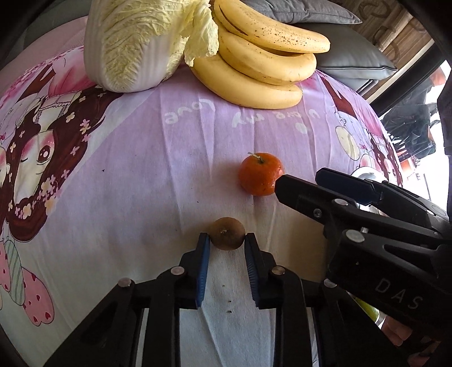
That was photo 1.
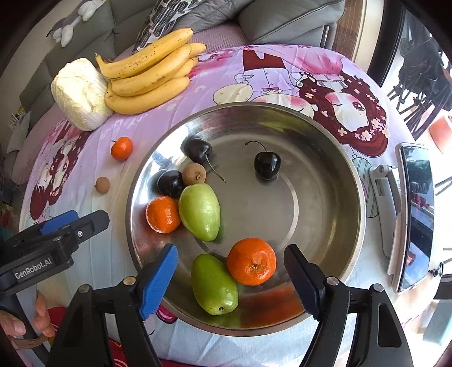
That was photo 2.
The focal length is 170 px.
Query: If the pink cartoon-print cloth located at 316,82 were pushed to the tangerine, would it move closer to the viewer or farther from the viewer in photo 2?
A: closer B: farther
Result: A
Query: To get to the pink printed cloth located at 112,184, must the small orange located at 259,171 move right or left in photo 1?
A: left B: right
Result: A
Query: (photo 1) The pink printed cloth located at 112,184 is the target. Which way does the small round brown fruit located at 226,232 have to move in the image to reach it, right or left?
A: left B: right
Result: A
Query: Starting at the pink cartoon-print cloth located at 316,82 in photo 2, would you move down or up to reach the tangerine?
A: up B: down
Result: B
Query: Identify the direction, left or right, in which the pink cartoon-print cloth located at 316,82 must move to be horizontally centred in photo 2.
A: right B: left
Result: B
